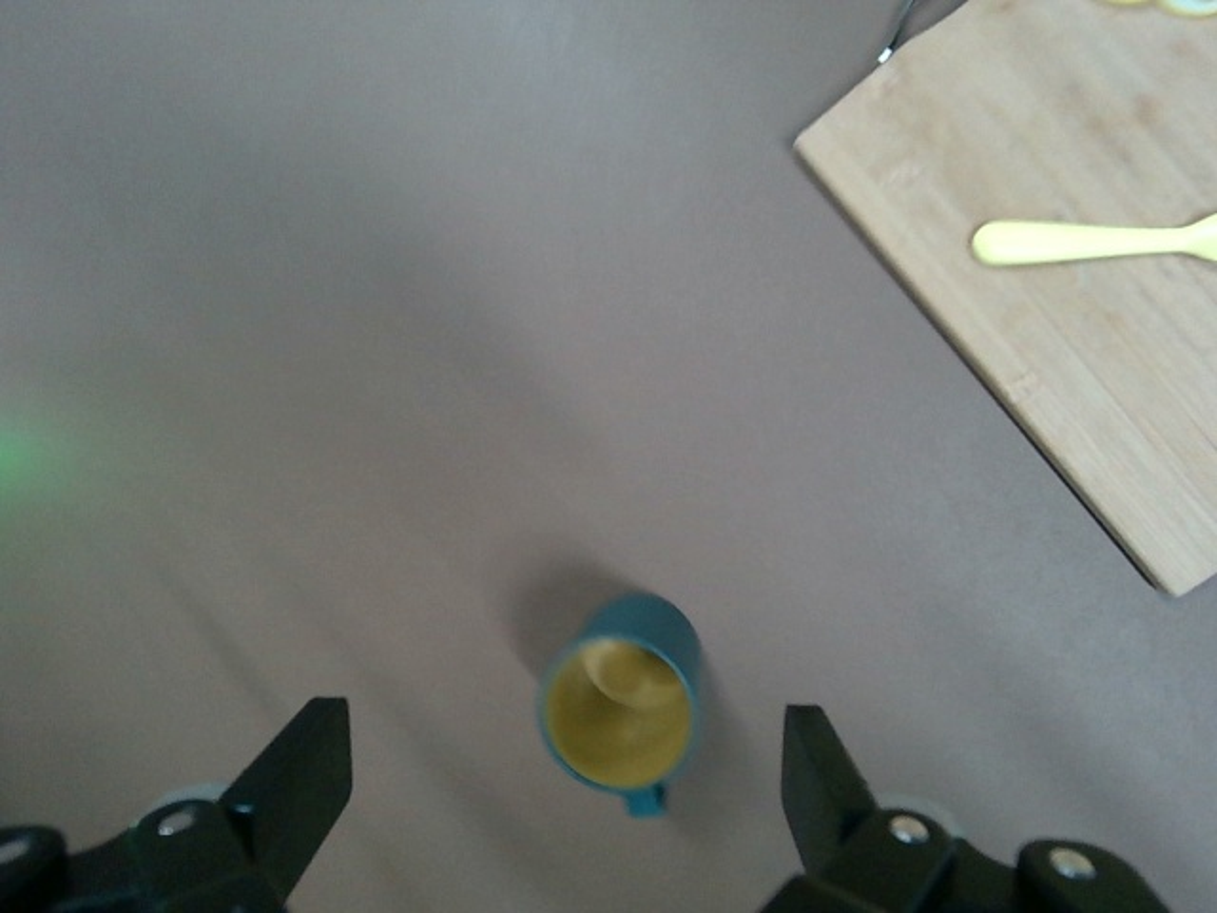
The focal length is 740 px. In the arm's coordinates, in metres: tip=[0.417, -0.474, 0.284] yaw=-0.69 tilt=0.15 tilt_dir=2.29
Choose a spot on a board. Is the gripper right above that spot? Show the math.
Board: at (1063, 288)
Going straight down, the gripper lands at: (670, 533)
Error right in the picture ≈ 0.216 m
Error up in the picture ≈ 0.137 m
Picture right, in the arm's axes = (cos(yaw), sin(yaw)) = (cos(-0.69), sin(-0.69)) = (0.771, -0.637)
Picture up, in the arm's axes = (-sin(yaw), cos(yaw)) = (0.637, 0.771)
Move = error right × picture right + error up × picture up = 0.216 × (0.771, -0.637) + 0.137 × (0.637, 0.771) = (0.254, -0.032) m
Target = tip + move = (0.417, -0.474) + (0.254, -0.032) = (0.671, -0.506) m
Distance to move = √(0.254² + (-0.032)²) = 0.256 m
Lined up (within 0.02 m)? 0.256 ≥ 0.02, so no
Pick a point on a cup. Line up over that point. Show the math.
Cup: at (620, 708)
Going straight down, the gripper lands at: (670, 533)
Error right in the picture ≈ -0.032 m
Error up in the picture ≈ -0.107 m
Picture right, in the arm's axes = (cos(yaw), sin(yaw)) = (cos(-0.69), sin(-0.69)) = (0.771, -0.637)
Picture up, in the arm's axes = (-sin(yaw), cos(yaw)) = (0.637, 0.771)
Move = error right × picture right + error up × picture up = -0.032 × (0.771, -0.637) + (-0.107) × (0.637, 0.771) = (-0.093, -0.062) m
Target = tip + move = (0.417, -0.474) + (-0.093, -0.062) = (0.324, -0.536) m
Distance to move = √((-0.093)² + (-0.062)²) = 0.112 m
Lined up to begin with (within 0.02 m)? 0.112 ≥ 0.02, so no
